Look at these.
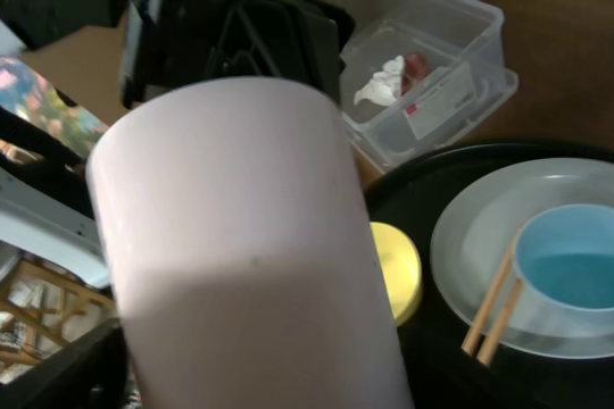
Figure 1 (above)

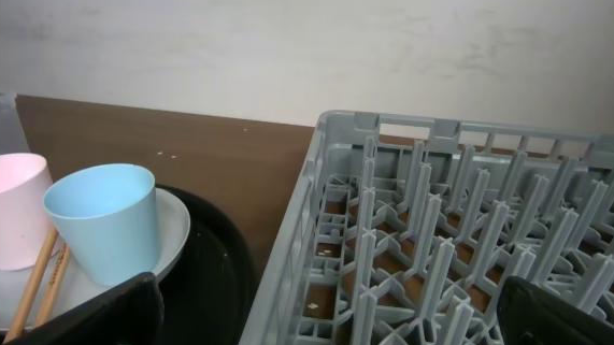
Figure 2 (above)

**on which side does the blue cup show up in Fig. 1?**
right

